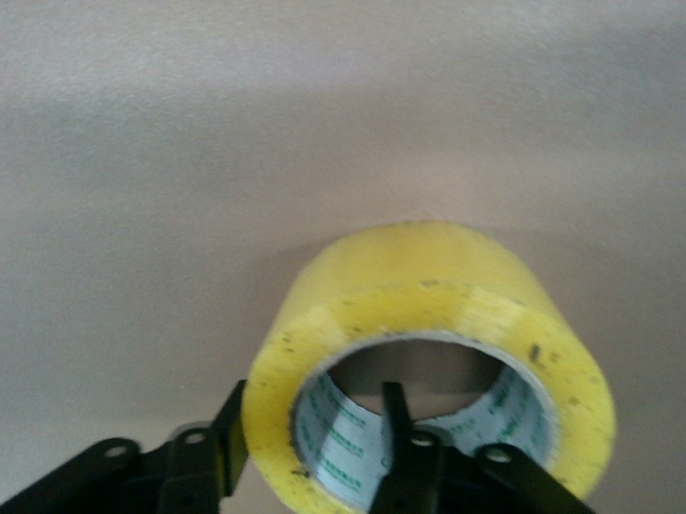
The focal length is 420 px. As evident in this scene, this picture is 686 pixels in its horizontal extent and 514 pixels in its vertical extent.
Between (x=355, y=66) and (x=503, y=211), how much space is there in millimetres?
67

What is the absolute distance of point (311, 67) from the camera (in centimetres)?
12.8

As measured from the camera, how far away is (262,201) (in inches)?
5.82

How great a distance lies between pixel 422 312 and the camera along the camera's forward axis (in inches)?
3.96

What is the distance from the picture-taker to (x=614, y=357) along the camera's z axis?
0.159m

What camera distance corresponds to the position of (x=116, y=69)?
0.442 feet

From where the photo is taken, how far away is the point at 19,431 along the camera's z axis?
0.698ft

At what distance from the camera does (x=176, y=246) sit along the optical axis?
15.9 cm

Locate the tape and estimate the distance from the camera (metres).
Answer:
[428,321], 0.102 metres

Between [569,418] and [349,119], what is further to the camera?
[349,119]

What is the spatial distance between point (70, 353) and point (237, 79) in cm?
14.6

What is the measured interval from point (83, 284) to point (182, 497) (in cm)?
12.0

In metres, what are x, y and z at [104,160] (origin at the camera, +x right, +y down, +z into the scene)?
(-0.087, -0.036, 0.148)

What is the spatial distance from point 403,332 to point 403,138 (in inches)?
2.56

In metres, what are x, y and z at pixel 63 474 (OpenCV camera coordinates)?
(-0.069, 0.052, 0.100)

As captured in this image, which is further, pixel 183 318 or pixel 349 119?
pixel 183 318

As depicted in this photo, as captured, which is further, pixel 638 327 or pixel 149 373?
pixel 149 373

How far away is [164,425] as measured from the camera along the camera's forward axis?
0.199 m
